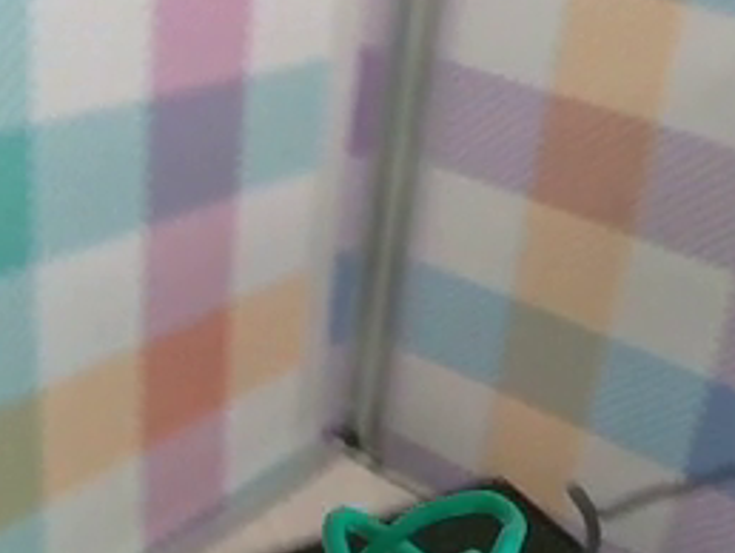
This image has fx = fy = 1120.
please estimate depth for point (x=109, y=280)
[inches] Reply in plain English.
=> 28.8 inches from the camera.
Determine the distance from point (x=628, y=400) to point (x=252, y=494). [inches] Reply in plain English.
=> I get 12.5 inches.
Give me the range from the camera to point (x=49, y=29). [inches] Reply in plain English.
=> Approximately 24.5 inches.
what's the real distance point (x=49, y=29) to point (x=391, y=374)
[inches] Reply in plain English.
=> It comes to 19.5 inches.
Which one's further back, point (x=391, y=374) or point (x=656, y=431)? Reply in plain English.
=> I think point (x=391, y=374).
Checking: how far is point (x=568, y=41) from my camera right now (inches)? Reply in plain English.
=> I'd say 32.2 inches.
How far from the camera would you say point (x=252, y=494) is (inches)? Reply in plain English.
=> The depth is 36.8 inches.
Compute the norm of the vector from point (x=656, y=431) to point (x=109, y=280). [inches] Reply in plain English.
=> 17.1 inches or so.
